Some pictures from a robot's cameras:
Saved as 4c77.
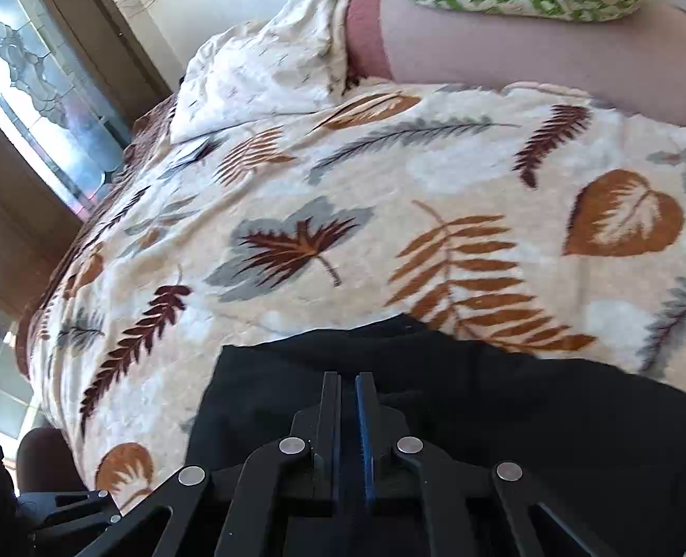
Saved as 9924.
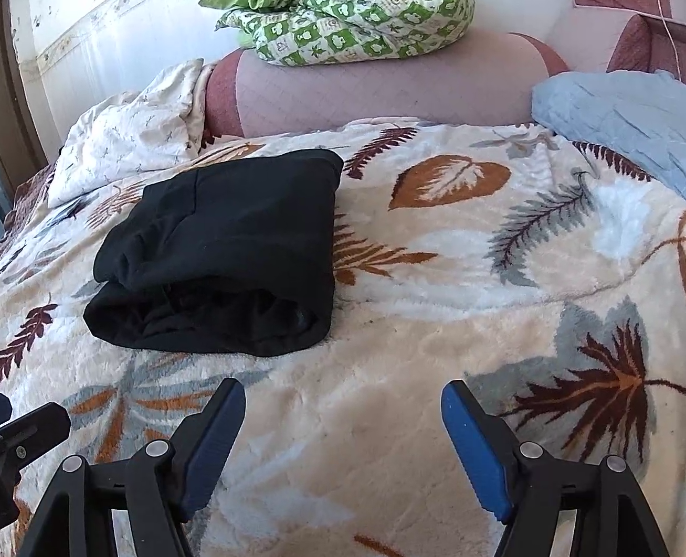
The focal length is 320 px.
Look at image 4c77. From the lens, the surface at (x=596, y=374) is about 0.117 m away.
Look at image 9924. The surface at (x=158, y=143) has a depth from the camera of 0.482 m.
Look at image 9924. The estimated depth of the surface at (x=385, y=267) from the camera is 0.208 m.
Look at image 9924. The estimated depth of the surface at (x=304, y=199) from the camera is 0.196 m.
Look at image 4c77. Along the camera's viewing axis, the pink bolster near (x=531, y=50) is 0.328 m out.
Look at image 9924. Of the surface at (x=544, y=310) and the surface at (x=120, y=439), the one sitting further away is the surface at (x=544, y=310).
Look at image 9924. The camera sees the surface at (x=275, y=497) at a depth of 0.107 m.
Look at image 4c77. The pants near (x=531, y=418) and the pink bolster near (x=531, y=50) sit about 0.497 m from each other.
